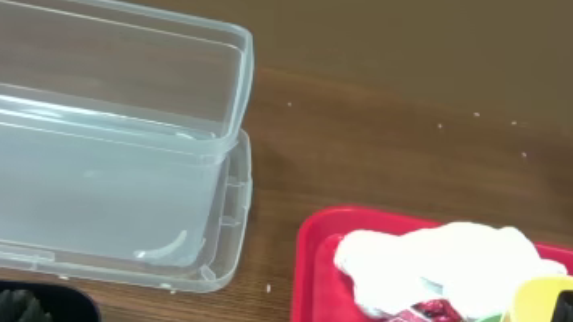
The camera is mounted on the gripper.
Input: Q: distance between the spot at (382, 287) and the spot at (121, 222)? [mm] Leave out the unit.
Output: 166
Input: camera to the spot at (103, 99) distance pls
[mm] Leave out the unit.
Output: 452
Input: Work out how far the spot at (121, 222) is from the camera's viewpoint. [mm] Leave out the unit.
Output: 329
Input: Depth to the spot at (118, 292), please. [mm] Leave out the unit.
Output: 306
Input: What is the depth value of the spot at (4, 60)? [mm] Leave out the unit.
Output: 431
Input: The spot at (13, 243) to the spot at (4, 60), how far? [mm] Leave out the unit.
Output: 193
